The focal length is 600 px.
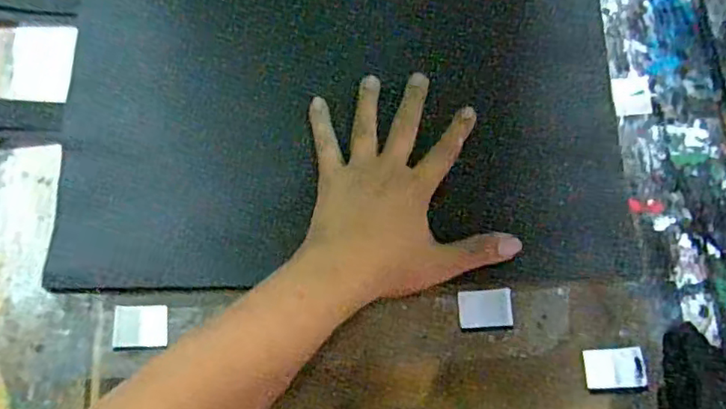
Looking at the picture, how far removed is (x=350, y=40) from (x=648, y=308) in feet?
1.035

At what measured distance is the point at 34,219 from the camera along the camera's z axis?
18.39 inches

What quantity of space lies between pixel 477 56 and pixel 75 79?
0.330 metres

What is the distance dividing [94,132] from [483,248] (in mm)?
322

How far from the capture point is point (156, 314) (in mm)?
443

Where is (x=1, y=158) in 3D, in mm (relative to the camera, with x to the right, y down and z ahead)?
(-292, -37, 484)

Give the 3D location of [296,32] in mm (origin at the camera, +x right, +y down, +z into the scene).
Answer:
(-58, -148, 514)

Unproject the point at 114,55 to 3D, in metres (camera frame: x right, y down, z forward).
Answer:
(-0.205, -0.123, 0.493)

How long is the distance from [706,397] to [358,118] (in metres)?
0.325

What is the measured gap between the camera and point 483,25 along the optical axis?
50.4 cm

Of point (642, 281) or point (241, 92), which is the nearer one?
point (642, 281)

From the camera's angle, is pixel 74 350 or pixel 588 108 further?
pixel 588 108

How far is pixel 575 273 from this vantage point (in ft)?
1.473

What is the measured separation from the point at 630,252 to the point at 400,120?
0.203 meters

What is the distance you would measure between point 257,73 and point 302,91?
4.5 cm

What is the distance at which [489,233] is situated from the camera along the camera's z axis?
453 mm

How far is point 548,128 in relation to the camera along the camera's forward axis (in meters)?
0.488

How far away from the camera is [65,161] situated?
474 millimetres

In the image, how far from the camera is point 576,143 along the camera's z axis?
1.590 ft

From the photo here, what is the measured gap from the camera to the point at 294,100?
0.498 meters

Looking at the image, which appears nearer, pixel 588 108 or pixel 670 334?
pixel 670 334
